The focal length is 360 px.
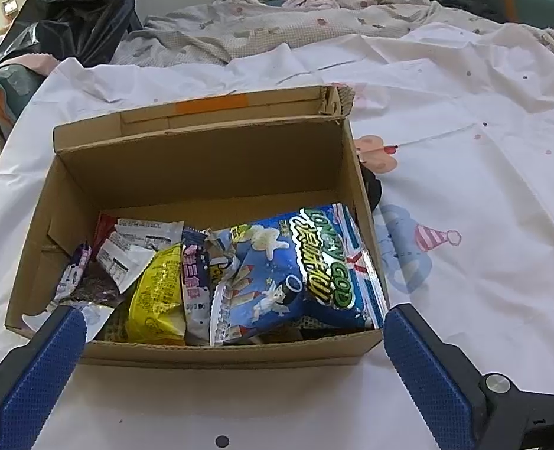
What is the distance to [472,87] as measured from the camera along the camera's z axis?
609mm

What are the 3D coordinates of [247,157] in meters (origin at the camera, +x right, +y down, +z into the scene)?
(-0.027, -0.062, 0.334)

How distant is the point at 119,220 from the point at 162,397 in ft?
0.630

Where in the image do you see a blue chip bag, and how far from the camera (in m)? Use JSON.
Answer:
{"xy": [301, 273], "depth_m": 0.213}

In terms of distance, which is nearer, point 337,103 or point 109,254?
point 109,254

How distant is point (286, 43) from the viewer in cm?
85.8

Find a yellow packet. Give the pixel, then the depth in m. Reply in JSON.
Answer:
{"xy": [157, 295], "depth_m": 0.247}

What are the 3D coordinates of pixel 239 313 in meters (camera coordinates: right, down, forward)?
(-0.022, 0.054, 0.219)

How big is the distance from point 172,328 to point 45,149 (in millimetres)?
445

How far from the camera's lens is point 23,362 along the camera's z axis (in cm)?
6.9

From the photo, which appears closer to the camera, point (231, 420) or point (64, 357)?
point (64, 357)

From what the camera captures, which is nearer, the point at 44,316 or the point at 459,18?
the point at 44,316

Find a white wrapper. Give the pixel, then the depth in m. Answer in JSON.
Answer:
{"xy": [136, 252], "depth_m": 0.288}

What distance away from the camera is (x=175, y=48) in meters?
0.943

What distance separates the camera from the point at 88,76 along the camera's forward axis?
2.016ft

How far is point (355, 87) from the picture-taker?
583mm

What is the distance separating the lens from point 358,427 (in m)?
0.236

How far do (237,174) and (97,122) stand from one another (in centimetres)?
20.3

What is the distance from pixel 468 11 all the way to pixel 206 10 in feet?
3.301

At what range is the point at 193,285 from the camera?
0.253 meters

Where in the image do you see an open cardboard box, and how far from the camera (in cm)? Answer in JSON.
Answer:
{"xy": [189, 178], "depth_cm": 35.5}
